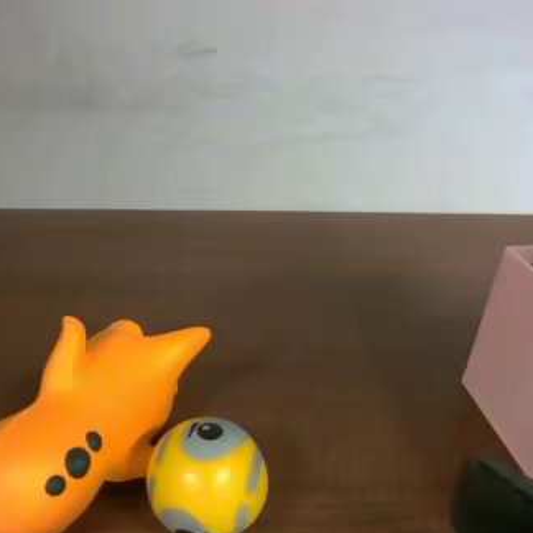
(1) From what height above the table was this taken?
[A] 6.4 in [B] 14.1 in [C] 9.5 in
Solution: [C]
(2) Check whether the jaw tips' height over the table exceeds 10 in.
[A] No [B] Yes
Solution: [A]
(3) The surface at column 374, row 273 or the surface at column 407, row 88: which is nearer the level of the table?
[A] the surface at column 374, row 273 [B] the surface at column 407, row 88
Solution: [A]
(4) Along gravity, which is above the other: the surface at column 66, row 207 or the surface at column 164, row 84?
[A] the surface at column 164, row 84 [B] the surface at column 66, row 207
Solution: [A]
